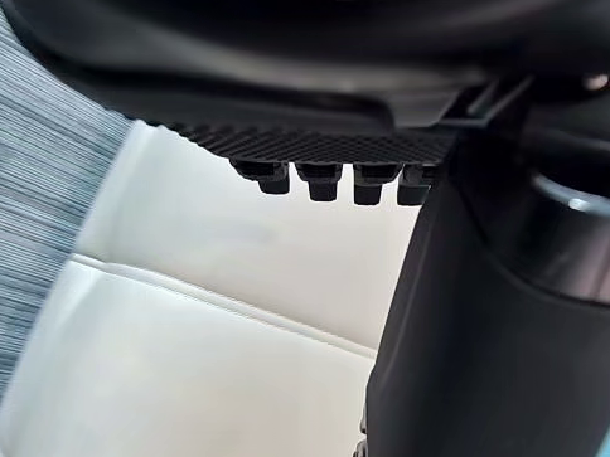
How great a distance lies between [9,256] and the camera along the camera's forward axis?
1.716ft

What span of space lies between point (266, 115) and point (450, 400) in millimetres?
49

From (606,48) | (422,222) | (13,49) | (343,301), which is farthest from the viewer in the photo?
(13,49)

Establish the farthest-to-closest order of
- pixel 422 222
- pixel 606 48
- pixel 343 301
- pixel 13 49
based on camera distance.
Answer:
pixel 13 49 → pixel 343 301 → pixel 422 222 → pixel 606 48

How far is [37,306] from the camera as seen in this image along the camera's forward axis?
537 millimetres

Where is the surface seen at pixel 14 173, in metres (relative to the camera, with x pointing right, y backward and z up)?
(-0.359, -0.523, 0.067)

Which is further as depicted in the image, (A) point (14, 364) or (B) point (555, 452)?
(A) point (14, 364)

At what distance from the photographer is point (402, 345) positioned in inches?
2.33

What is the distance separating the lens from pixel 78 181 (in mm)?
560

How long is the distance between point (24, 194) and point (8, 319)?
160mm

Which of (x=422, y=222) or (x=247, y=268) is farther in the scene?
(x=247, y=268)

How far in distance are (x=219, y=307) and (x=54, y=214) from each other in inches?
13.17

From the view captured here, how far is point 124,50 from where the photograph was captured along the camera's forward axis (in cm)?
4.9

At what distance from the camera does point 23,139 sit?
1.724 ft

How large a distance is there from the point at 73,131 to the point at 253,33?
0.600m

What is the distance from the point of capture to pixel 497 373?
47mm

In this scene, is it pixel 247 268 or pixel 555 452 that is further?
pixel 247 268

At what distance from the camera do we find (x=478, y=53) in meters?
0.043

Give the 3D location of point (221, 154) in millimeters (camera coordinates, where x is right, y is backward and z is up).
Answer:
(-18, -88, 16)

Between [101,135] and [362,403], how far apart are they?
506 mm

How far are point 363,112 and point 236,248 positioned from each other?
0.318 m

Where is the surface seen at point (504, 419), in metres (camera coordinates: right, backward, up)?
(0.028, -0.048, -0.027)

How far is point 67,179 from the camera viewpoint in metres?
0.552
